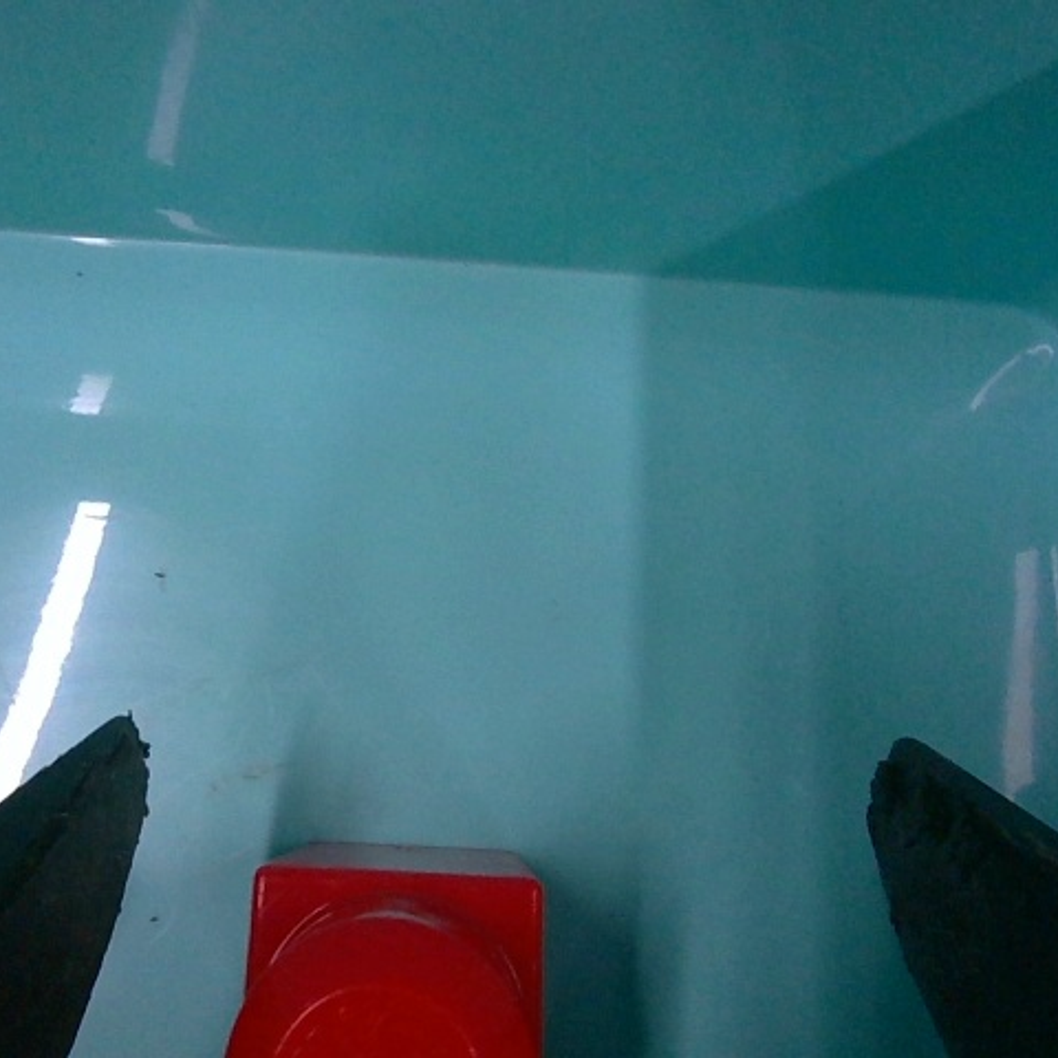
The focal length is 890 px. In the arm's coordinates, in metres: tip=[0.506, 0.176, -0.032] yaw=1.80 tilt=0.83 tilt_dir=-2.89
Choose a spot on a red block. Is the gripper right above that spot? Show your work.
Red block: at (395, 948)
Spot straight below the gripper: (500, 773)
Error right in the picture ≈ -0.012 m
Error up in the picture ≈ -0.019 m
Picture right, in the arm's axes = (cos(yaw), sin(yaw)) = (cos(1.80), sin(1.80)) = (-0.227, 0.974)
Picture up, in the arm's axes = (-sin(yaw), cos(yaw)) = (-0.974, -0.227)
Move = error right · picture right + error up · picture up = -0.012 · (-0.227, 0.974) + (-0.019) · (-0.974, -0.227) = (0.021, -0.007) m
New position = tip + move = (0.506, 0.176) + (0.021, -0.007) = (0.527, 0.169) m
Distance to move = √(0.021² + (-0.007)²) = 0.022 m
Lined up (within 0.02 m)? 0.022 ≥ 0.02, so no
